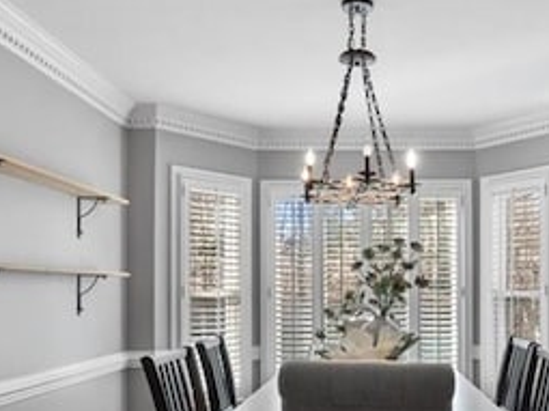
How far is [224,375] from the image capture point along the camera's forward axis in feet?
13.2

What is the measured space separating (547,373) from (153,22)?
2.48 m

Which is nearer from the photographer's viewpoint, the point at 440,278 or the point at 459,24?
the point at 459,24

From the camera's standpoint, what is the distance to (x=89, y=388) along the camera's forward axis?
4.76 meters

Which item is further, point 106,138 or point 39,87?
point 106,138

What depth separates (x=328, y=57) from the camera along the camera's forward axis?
4.31m

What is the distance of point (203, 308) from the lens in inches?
225

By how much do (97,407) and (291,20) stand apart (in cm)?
271

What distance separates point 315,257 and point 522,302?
167cm

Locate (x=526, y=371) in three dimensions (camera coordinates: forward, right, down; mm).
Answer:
(3315, 1150, 755)

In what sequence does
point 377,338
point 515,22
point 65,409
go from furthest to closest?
1. point 65,409
2. point 515,22
3. point 377,338

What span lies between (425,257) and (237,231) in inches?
58.8

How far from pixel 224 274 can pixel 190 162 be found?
2.86 ft

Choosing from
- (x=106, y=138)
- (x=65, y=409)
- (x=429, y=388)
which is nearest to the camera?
(x=429, y=388)

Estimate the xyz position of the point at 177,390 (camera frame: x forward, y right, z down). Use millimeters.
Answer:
(2985, -371, 726)

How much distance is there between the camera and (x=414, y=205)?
19.8ft

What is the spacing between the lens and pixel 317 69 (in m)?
4.55

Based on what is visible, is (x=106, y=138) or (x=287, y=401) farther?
(x=106, y=138)

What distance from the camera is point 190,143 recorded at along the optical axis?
19.0 ft

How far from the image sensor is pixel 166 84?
505 centimetres

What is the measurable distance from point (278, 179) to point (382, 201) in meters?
2.89

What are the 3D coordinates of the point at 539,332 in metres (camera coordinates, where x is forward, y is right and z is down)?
(5.27, 1.92, 0.92)

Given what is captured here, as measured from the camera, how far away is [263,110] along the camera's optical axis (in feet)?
18.4
